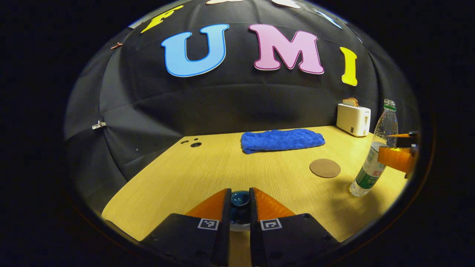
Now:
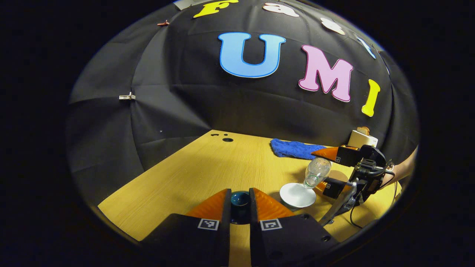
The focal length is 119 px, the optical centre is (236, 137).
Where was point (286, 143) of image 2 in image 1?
[258, 135]
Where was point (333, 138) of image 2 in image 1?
[316, 116]
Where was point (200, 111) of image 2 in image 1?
[166, 121]
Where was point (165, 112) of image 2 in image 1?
[135, 130]
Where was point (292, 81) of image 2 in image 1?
[248, 65]
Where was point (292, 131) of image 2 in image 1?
[265, 120]
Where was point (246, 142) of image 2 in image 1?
[214, 144]
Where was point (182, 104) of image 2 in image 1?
[148, 118]
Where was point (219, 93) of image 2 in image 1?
[176, 98]
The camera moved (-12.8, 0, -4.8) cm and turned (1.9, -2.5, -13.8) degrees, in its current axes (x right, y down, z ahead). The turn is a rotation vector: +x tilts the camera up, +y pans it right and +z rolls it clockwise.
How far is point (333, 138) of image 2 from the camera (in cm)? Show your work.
Match in image 1: (316, 116)
Lens distortion: too large to triangulate
Estimated depth ~ 55.9 cm
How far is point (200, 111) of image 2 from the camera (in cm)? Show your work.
Match in image 1: (166, 121)
Lens distortion: too large to triangulate
Estimated depth ~ 64.2 cm
